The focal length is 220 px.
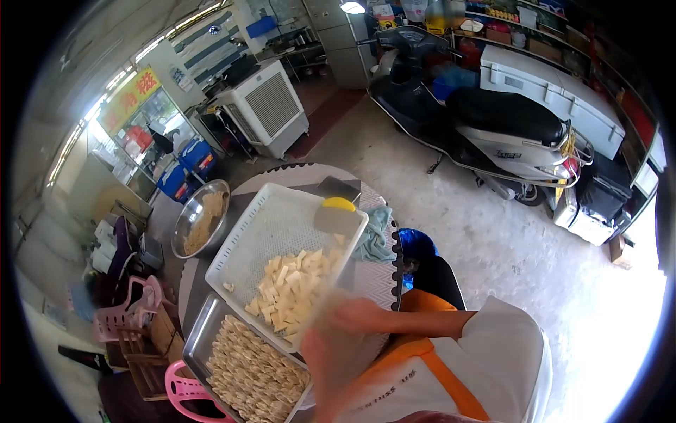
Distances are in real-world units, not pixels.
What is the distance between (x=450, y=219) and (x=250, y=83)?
186.6 centimetres

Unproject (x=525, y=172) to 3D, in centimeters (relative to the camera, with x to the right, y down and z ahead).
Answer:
(91.1, -25.2, 76.6)

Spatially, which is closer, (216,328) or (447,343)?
(447,343)

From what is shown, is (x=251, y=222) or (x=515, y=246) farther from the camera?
(x=515, y=246)

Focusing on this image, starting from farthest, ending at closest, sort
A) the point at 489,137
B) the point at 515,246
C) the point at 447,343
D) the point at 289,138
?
the point at 289,138, the point at 515,246, the point at 489,137, the point at 447,343

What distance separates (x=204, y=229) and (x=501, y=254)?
5.455 ft

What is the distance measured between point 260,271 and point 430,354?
599 millimetres

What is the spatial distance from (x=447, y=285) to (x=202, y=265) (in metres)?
1.01

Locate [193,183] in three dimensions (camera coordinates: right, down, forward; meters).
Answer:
(-1.499, -0.397, 1.779)

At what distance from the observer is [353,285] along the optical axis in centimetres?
58.7

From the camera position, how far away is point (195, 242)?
2.674ft

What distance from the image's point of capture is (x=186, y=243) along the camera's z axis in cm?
78.5

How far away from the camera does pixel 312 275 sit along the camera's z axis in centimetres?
60.0

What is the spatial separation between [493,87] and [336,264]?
1.50 metres

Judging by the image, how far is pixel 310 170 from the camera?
0.86 metres

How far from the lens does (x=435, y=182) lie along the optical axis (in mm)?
1511

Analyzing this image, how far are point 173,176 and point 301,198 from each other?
1.77m

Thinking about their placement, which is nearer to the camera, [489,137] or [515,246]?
[489,137]

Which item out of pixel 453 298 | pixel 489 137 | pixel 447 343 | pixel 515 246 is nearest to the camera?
pixel 447 343

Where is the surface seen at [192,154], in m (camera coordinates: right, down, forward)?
(-1.532, -0.692, 1.740)

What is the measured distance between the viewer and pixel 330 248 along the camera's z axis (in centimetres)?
65.4

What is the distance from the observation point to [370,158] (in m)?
1.87

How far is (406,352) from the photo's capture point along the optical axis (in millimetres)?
274
